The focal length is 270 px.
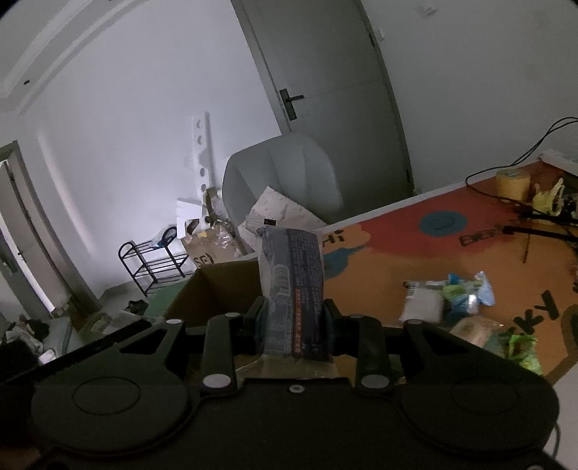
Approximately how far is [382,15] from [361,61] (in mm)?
415

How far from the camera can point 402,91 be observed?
1.52 metres

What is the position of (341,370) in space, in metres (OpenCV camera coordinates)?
(0.046, 0.137, 0.258)

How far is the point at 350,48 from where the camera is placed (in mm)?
1534

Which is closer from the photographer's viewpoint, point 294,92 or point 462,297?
point 462,297

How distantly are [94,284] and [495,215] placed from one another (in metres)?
3.14

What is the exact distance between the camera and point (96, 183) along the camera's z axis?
1.84m

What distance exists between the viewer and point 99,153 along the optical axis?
1.73 metres

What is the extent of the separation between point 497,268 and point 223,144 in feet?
6.06

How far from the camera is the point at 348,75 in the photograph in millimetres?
1628

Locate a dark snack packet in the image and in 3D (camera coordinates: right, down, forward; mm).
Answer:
[293,286], at (-2, 23, 131)

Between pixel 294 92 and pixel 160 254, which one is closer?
pixel 294 92

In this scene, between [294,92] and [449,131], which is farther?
[294,92]

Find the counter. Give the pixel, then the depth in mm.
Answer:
[379, 260], 419 mm

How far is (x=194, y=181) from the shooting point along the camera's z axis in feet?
6.18

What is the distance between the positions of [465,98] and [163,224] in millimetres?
2225

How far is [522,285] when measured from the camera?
0.26m

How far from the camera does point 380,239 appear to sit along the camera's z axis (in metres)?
0.47

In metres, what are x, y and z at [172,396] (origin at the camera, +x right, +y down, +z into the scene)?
(-0.027, 0.034, 0.047)
